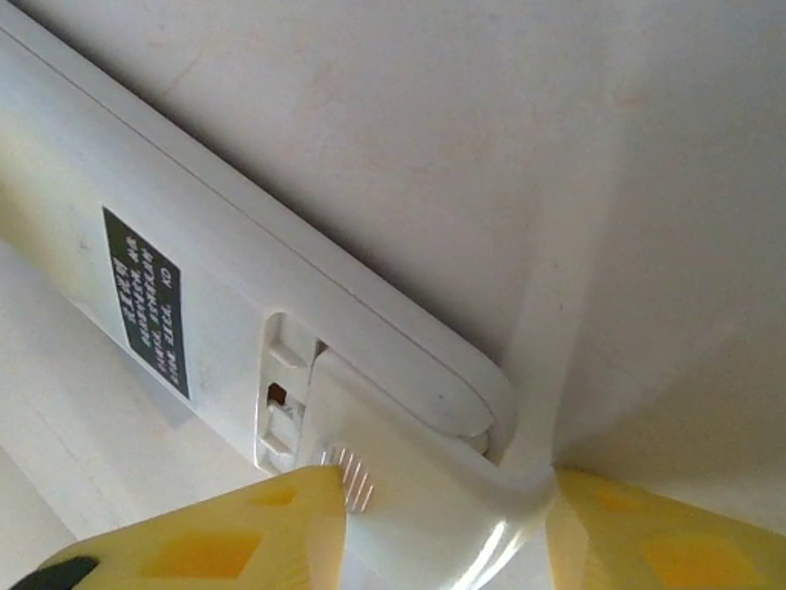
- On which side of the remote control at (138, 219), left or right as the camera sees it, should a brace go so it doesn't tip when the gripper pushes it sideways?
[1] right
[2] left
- 2
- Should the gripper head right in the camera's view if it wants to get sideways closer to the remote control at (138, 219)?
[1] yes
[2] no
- 2
